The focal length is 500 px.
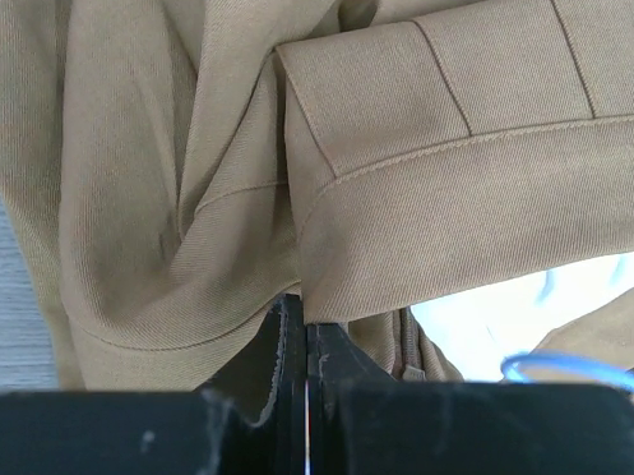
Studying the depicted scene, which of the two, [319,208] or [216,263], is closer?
[319,208]

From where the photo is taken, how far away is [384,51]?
14.5cm

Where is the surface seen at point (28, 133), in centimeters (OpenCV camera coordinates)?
(-8.3, -3.0, 14.4)

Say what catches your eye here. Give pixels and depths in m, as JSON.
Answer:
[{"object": "skirt", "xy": [416, 132], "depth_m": 0.135}]

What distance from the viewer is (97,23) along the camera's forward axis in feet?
0.461

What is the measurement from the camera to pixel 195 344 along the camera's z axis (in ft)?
0.504

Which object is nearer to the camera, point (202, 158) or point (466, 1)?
point (202, 158)

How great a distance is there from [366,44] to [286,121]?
3.2 centimetres

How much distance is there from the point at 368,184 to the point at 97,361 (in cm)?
10.1

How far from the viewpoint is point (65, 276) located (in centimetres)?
13.8

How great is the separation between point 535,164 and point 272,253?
3.28 inches

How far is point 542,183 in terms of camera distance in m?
0.135

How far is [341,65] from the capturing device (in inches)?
5.66

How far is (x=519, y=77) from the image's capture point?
0.143 metres

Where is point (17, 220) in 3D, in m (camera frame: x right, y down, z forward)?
(-0.090, -0.005, 0.149)

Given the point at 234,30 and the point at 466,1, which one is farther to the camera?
the point at 466,1

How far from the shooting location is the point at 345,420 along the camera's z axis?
0.118 feet

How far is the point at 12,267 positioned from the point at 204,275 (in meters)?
0.078
